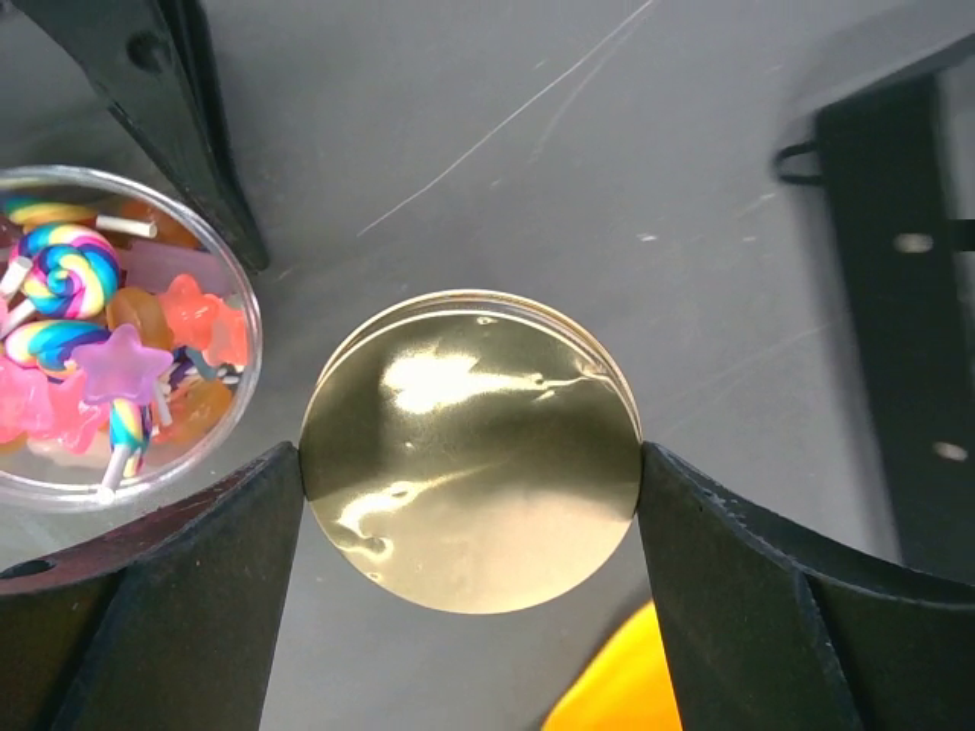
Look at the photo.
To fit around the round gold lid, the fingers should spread 7.8 cm.
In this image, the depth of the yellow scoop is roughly 27.4 cm.
